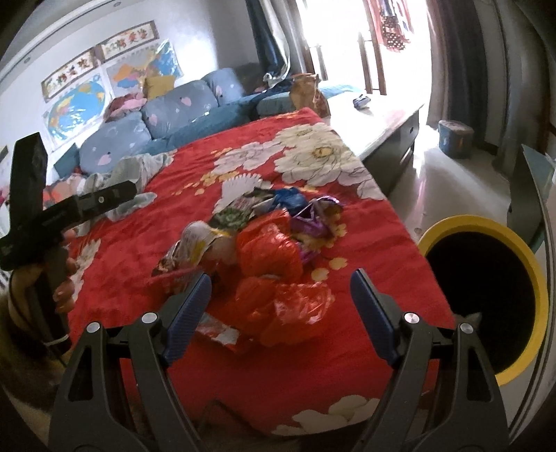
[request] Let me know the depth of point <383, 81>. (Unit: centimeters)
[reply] 178.8cm
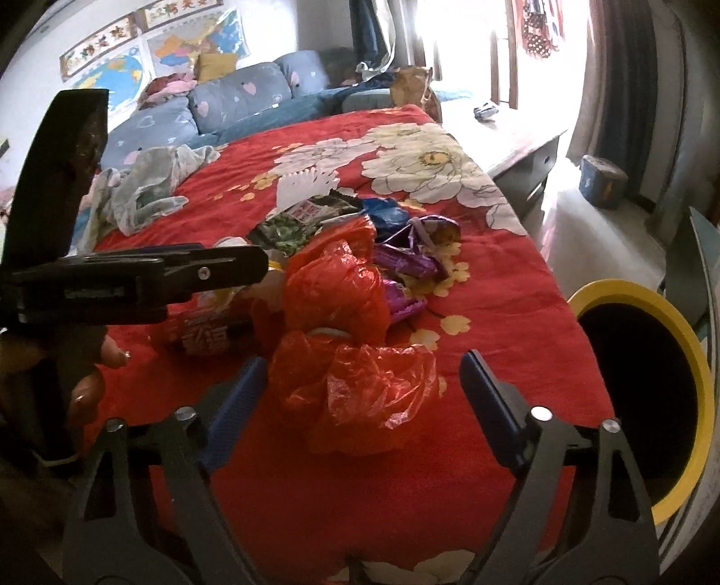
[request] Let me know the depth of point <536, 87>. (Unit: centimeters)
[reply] 155.1cm
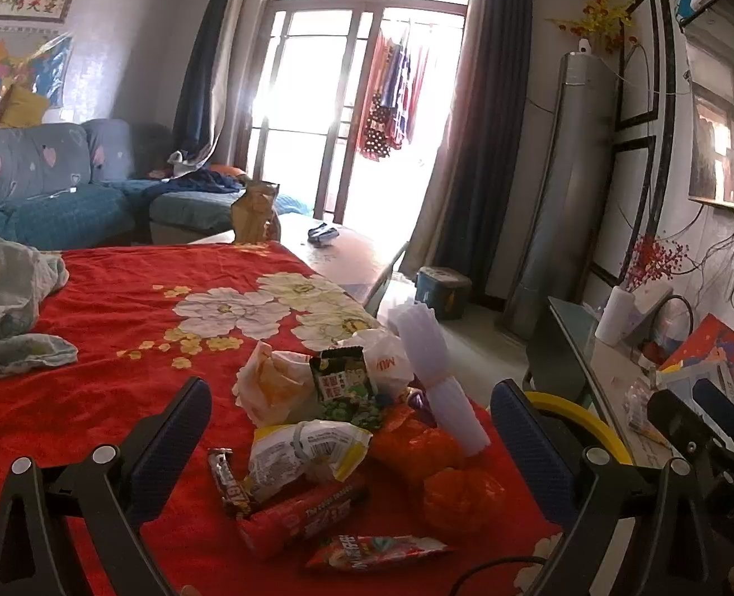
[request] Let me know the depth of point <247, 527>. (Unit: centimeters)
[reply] 16.5cm
